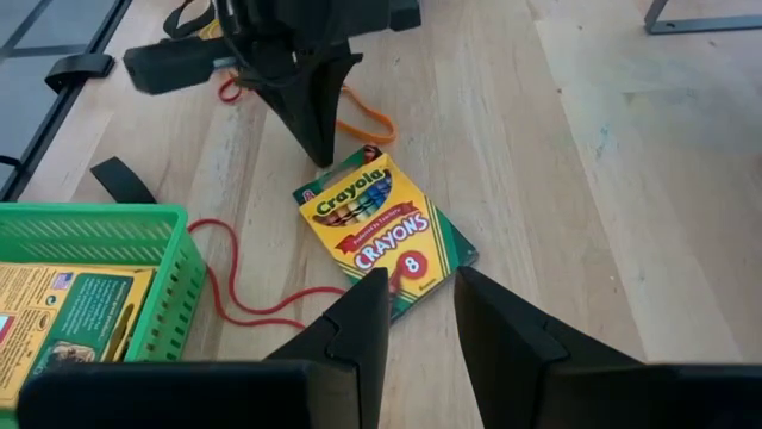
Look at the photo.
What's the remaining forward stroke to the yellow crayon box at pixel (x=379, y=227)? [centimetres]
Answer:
about 12.4 cm
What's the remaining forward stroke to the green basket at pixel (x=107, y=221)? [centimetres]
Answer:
about 10.2 cm
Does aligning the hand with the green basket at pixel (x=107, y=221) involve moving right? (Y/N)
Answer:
N
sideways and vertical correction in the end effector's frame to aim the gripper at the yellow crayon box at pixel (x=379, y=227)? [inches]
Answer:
0.5 in left, then 1.3 in down
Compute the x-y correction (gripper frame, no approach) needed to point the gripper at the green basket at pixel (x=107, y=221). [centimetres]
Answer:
16.4 cm left, then 2.2 cm down
